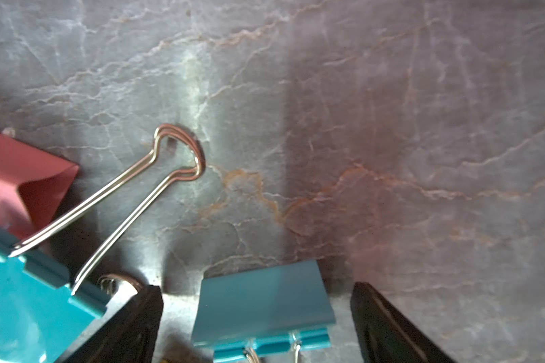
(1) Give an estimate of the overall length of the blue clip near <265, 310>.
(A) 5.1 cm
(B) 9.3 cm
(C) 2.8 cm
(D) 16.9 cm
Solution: A
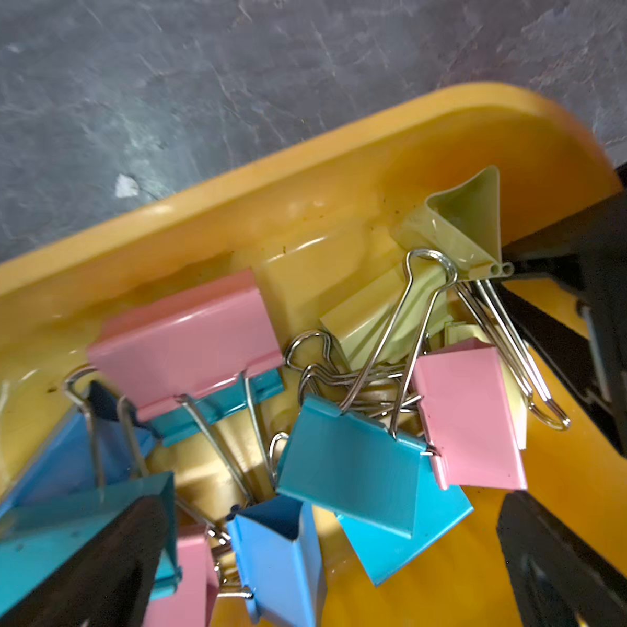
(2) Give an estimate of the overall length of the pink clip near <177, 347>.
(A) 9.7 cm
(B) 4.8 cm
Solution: B
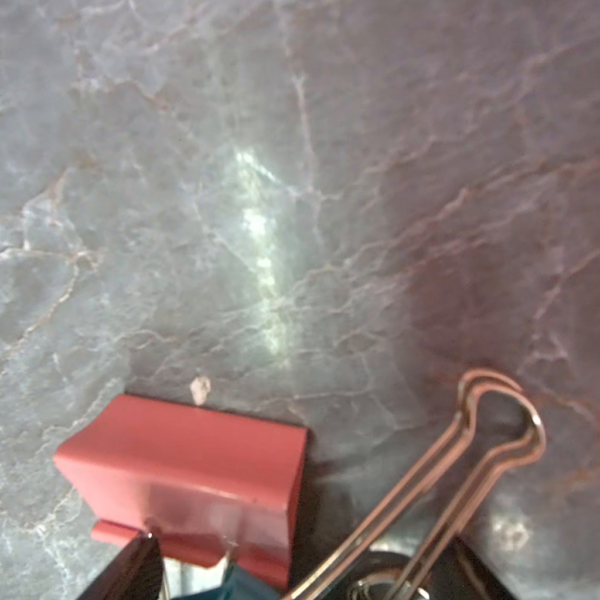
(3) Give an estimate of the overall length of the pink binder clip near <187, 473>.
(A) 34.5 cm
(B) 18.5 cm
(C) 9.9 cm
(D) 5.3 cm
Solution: D
